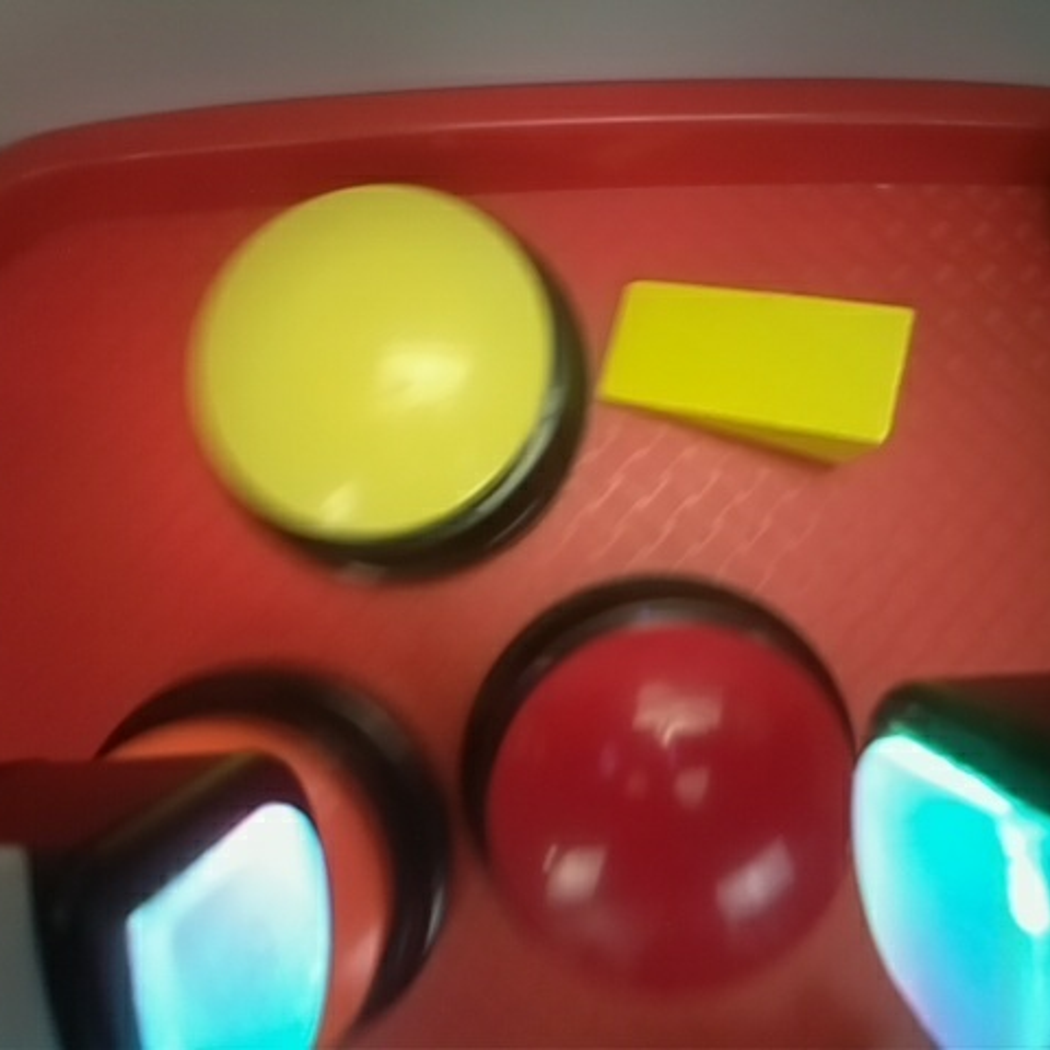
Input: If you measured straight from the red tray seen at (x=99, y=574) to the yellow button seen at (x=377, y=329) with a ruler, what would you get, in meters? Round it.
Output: 0.10 m
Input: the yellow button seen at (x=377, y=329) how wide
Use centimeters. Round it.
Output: 7 cm
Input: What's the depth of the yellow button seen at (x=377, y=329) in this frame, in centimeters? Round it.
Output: 14 cm
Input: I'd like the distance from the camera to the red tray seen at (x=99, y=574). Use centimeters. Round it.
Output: 17 cm
